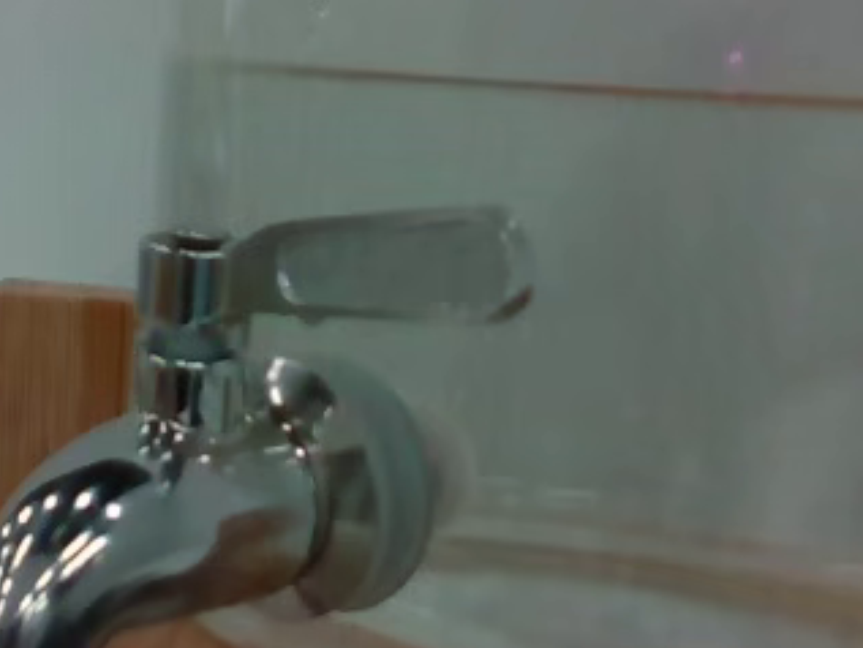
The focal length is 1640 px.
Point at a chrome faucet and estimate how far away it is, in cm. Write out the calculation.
Location: (254, 480)
Endpoints: (131, 414), (414, 566)
Apparent size = sqrt((414 - 131)^2 + (566 - 414)^2) = 321 px
Real size ≈ 4.0 cm
Distance = focal length * real size / apparent size = 1640 * 4.0 / 321 = 20.4 cm
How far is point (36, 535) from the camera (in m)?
0.186
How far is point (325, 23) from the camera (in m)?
0.204
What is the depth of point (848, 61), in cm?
19.8
